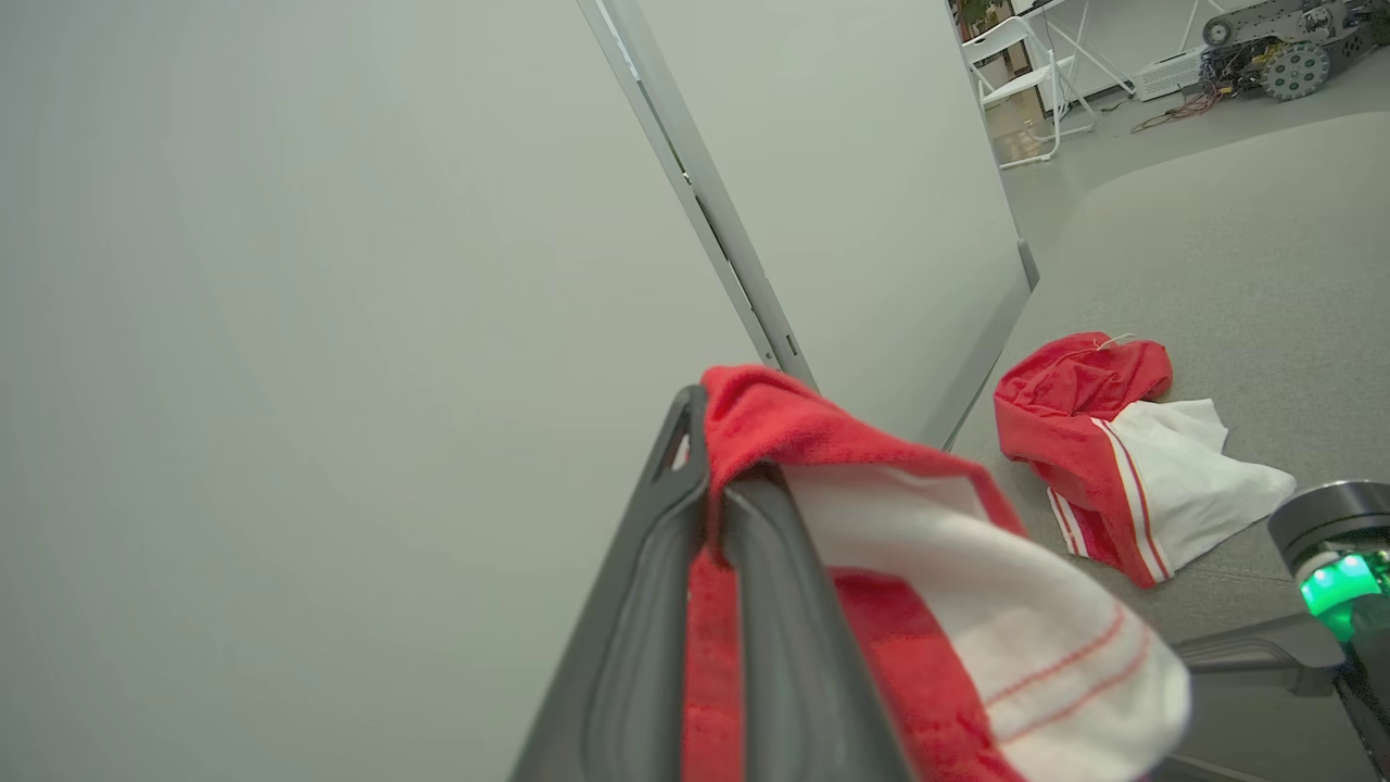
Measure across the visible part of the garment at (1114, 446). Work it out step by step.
Real span ≈ 22.5 cm
Edge pixels: (1026, 358), (1212, 545)
Span in pixels = √((1212 − 1026)² + (545 − 358)²) = 264 px
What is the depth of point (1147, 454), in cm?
42.5
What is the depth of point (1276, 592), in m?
0.363
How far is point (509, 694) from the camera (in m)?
0.508
